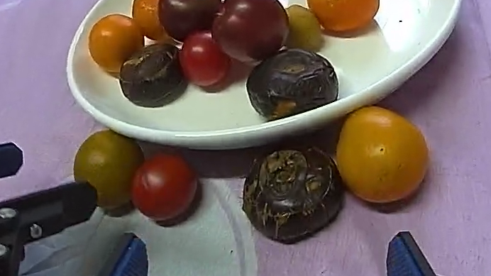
Question: In the real world, how wide is the orange at pixel <382, 152> (centimetres)? Just the number.
Answer: 4

Question: So how far away from us is the fruit at pixel <106, 161> in this picture (centimetres)? Just the number.
Answer: 20

Question: Quick one: is the red tomato at pixel <165, 184> under 1 centimetre wide?
Answer: no

Question: Which sits closer to the camera, the red tomato at pixel <165, 184> or the orange at pixel <382, 152>, in this frame?
Answer: orange

